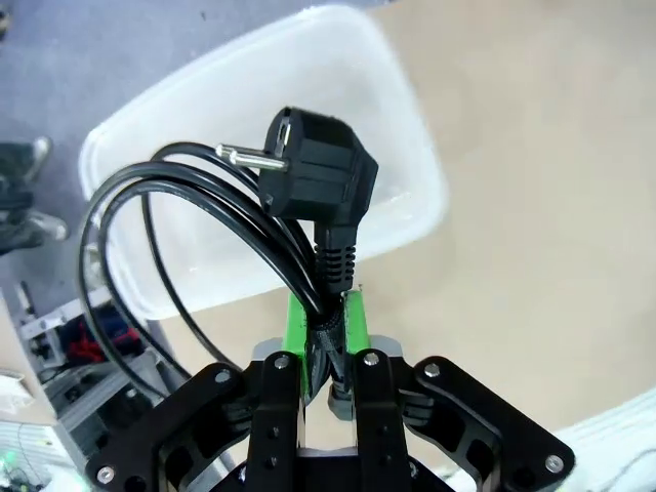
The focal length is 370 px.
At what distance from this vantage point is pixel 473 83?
352 millimetres

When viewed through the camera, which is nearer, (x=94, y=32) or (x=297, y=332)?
(x=297, y=332)

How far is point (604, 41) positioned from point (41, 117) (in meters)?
2.251

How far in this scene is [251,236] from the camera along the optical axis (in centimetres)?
13.9

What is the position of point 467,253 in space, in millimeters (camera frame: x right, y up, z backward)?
(155, -2, -393)

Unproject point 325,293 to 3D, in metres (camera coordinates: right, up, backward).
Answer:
(-0.001, -0.017, -0.149)

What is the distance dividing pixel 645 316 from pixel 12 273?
2801 millimetres

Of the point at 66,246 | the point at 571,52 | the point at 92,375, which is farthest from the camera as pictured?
the point at 66,246

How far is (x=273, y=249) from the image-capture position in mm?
141

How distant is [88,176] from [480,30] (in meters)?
0.452

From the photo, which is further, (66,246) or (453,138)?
(66,246)

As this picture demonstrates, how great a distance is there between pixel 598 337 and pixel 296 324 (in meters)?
0.447

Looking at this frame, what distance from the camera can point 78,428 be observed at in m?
1.258

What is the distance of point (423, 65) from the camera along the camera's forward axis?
0.357 m

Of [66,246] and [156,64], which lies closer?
[156,64]

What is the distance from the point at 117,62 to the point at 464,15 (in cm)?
160.0

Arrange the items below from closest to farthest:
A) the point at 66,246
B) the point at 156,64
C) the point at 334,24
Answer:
the point at 334,24 → the point at 156,64 → the point at 66,246

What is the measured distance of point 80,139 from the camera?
1452 millimetres

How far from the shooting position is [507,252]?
1.259 feet

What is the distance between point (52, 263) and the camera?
1.653 metres

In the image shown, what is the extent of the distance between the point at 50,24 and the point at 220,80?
2.069 metres

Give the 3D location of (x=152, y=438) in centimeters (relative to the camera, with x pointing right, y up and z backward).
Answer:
(-4.6, -4.8, -8.1)

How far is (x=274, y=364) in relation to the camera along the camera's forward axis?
0.362 ft
